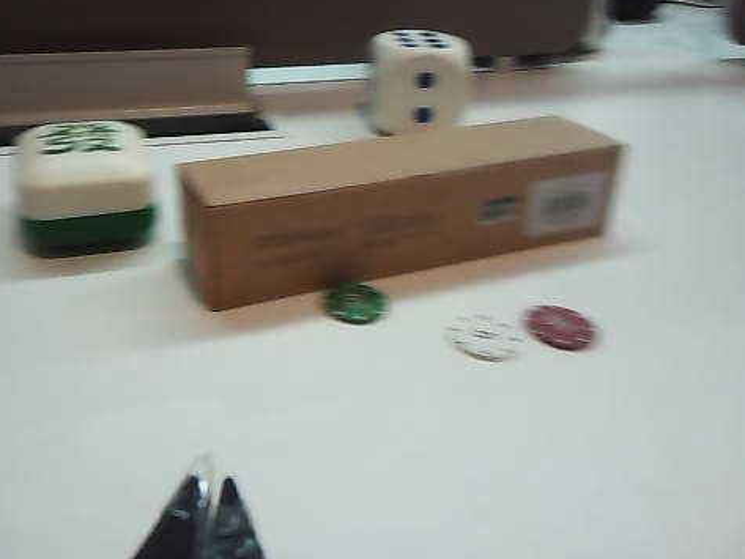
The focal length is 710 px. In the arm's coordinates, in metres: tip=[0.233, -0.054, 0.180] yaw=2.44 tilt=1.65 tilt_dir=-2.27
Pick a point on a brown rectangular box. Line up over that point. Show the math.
Brown rectangular box: at (285, 222)
Going straight down, the gripper lands: below the image
Error right in the image ≈ 0.010 m
Error up in the image ≈ 0.294 m
Image right, in the arm's axes = (cos(yaw), sin(yaw)) = (cos(2.44), sin(2.44)) = (-0.764, 0.645)
Image up, in the arm's axes = (-sin(yaw), cos(yaw)) = (-0.645, -0.764)
Move = error right × image right + error up × image up = 0.010 × (-0.764, 0.645) + 0.294 × (-0.645, -0.764) = (-0.197, -0.218) m
Target = tip + move = (0.233, -0.054) + (-0.197, -0.218) = (0.036, -0.272) m
Distance to move = √((-0.197)² + (-0.218)²) = 0.294 m
Lined up before moving (within 0.02 m)? 0.294 ≥ 0.02, so no
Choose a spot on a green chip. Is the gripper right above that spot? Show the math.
Green chip: at (355, 304)
Going straight down, the gripper lands: below the image
Error right in the image ≈ 0.050 m
Error up in the image ≈ 0.288 m
Image right, in the arm's axes = (cos(yaw), sin(yaw)) = (cos(2.44), sin(2.44)) = (-0.764, 0.645)
Image up, in the arm's axes = (-sin(yaw), cos(yaw)) = (-0.645, -0.764)
Move = error right × image right + error up × image up = 0.050 × (-0.764, 0.645) + 0.288 × (-0.645, -0.764) = (-0.224, -0.188) m
Target = tip + move = (0.233, -0.054) + (-0.224, -0.188) = (0.009, -0.242) m
Distance to move = √((-0.224)² + (-0.188)²) = 0.292 m
Lined up (within 0.02 m)? 0.292 ≥ 0.02, so no
